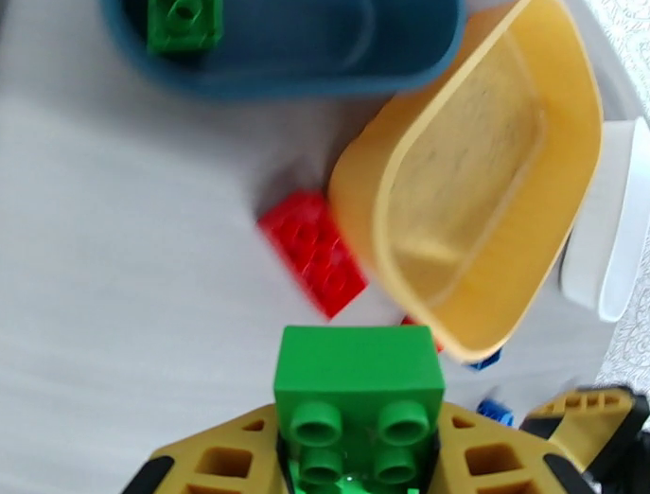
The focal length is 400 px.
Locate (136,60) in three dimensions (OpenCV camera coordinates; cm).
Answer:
(-6.0, -5.7, 10.3)

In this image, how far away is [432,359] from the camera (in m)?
0.072

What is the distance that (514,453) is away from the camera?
0.211ft

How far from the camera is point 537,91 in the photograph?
29.2 cm

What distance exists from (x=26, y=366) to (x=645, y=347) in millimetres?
941

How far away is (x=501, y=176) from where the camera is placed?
0.969ft

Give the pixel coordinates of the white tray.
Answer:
(607, 240)

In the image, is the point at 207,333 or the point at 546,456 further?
the point at 207,333

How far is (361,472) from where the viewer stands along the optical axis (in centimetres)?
7.6

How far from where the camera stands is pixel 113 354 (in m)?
0.179

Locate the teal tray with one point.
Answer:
(332, 70)

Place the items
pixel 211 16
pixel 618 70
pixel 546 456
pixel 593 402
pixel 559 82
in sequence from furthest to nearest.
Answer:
pixel 618 70 > pixel 559 82 > pixel 593 402 > pixel 211 16 > pixel 546 456

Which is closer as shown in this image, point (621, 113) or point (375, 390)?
point (375, 390)

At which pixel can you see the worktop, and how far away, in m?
(96, 269), 0.167 m

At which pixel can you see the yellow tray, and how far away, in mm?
[360, 193], 175 mm

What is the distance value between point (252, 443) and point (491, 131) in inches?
11.08

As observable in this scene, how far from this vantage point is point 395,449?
7.0 cm

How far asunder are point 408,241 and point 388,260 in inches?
3.65

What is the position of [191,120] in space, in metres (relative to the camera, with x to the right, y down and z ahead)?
(-0.064, -0.060, 0.176)

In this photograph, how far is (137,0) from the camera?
0.464ft
